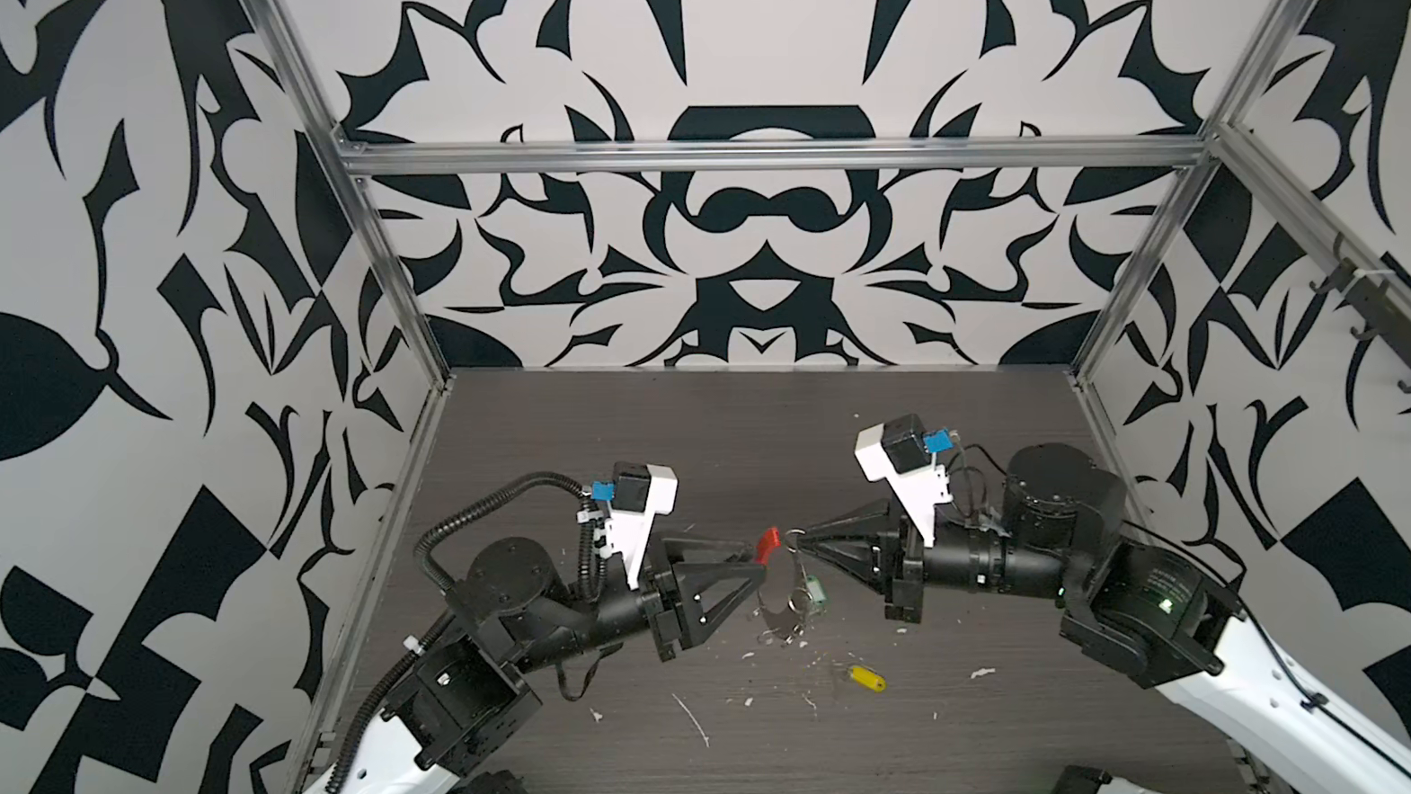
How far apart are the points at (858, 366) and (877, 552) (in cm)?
79.9
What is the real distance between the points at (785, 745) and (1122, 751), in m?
0.410
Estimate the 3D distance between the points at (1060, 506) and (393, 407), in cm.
104.6
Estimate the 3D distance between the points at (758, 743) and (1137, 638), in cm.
51.9
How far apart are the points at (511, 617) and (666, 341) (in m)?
0.830
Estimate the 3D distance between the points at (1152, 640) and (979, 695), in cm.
48.6
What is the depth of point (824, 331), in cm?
122.3
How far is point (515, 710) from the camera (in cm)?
49.1
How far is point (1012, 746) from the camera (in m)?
0.823
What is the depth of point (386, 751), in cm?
46.1
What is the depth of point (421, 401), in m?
1.258
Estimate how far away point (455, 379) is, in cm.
124.4
